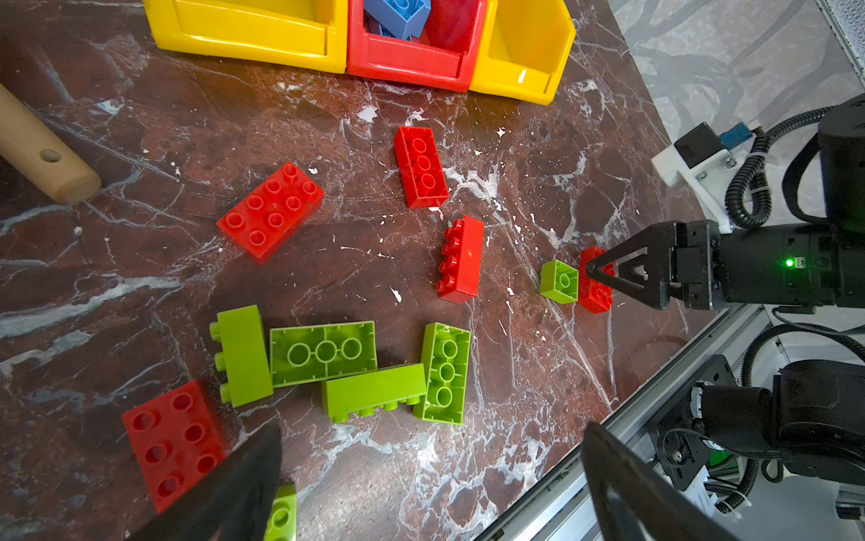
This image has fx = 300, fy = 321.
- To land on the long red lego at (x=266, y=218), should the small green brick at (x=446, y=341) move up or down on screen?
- up
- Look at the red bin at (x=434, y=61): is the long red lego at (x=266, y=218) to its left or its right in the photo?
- left
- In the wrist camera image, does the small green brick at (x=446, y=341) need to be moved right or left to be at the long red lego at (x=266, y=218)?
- left
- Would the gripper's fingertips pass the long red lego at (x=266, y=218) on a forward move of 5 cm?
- nope
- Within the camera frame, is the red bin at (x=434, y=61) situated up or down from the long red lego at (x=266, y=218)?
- up
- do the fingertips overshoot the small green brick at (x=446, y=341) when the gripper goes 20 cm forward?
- yep
